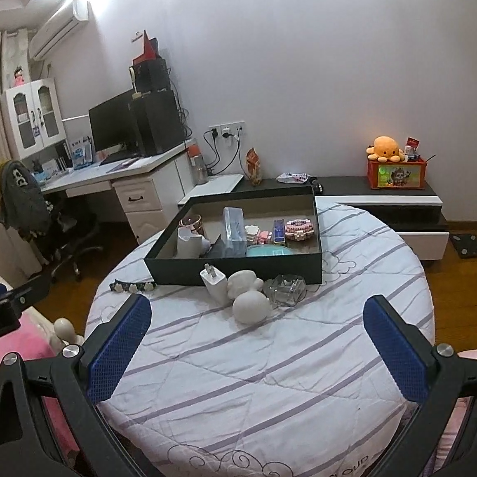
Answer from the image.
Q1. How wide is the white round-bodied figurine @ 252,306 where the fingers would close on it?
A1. My estimate is 0.048 metres.

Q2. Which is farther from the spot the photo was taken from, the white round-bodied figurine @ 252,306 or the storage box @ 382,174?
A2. I'd go with the storage box.

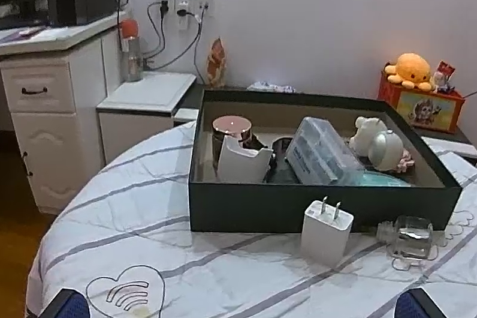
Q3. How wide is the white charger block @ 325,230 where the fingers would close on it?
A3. My estimate is 0.041 metres.

